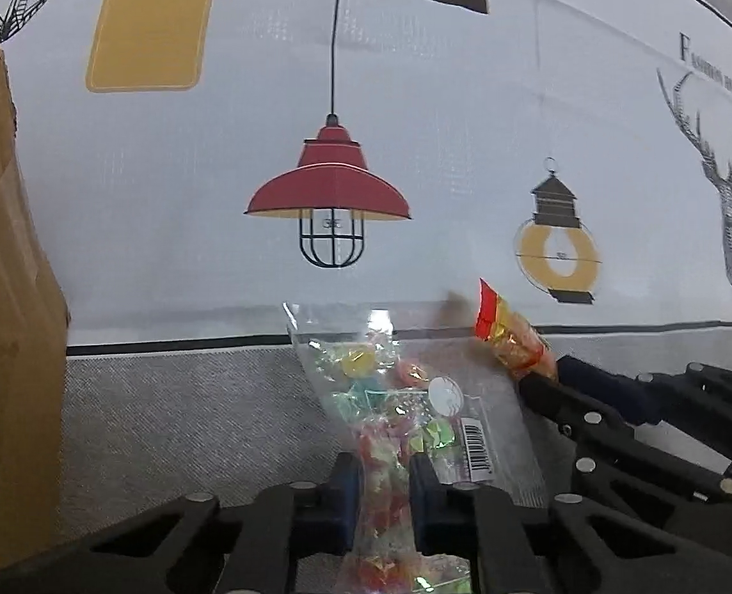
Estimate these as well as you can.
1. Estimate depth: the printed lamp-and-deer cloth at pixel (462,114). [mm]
252 mm or so.
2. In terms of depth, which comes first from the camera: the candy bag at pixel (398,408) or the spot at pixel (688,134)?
The candy bag at pixel (398,408) is closer to the camera.
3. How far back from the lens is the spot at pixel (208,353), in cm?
19.6 cm, roughly.
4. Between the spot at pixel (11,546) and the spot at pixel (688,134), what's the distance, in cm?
About 49.0 cm, straight-line.
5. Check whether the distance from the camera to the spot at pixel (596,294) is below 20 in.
yes
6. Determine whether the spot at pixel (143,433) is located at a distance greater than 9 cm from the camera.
yes
